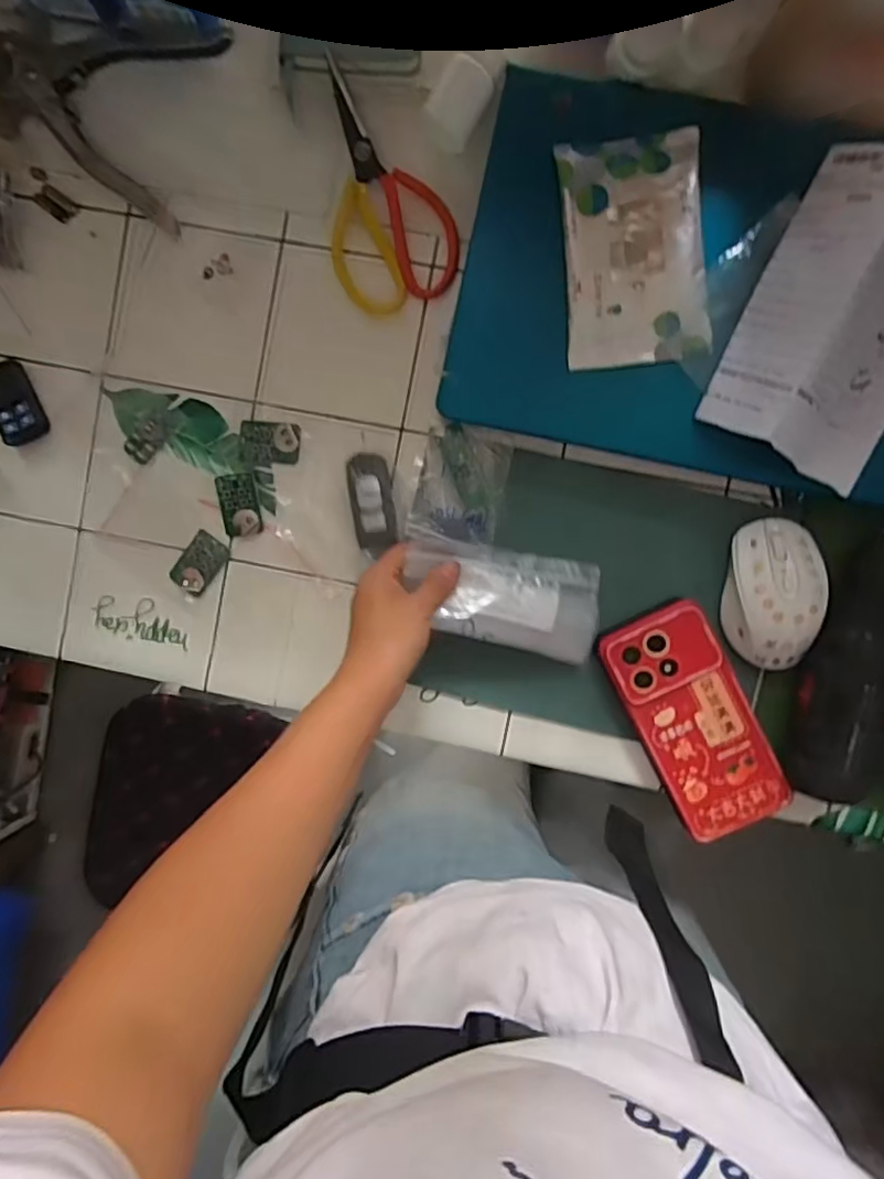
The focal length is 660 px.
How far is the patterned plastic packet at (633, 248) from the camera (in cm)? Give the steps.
Edge pixels: (625, 139), (640, 366)
Real size parallel to the image plane ≈ 15.0 cm
Size in the image = √((640 - 625)² + (366 - 139)²) = 227 px
Depth = focal length × real size / size in the image = 660 × 15.0 / 227 = 43.6 cm
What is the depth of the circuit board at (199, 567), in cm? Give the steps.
Edge pixels: (219, 539), (180, 589)
Real size parallel to the image plane ≈ 4.8 cm
Size in the image = √((219 - 180)² + (589 - 539)²) = 63 px
Depth = focal length × real size / size in the image = 660 × 4.8 / 63 = 50.3 cm
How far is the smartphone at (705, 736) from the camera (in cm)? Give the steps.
Edge pixels: (642, 615), (748, 826)
Real size parallel to the image plane ≈ 16.6 cm
Size in the image = √((748 - 642)² + (826 - 615)²) = 236 px
Depth = focal length × real size / size in the image = 660 × 16.6 / 236 = 46.4 cm
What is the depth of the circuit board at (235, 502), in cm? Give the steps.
Edge pixels: (232, 473), (246, 538)
Real size parallel to the image plane ≈ 5.0 cm
Size in the image = √((246 - 232)² + (538 - 473)²) = 66 px
Depth = focal length × real size / size in the image = 660 × 5.0 / 66 = 50.0 cm
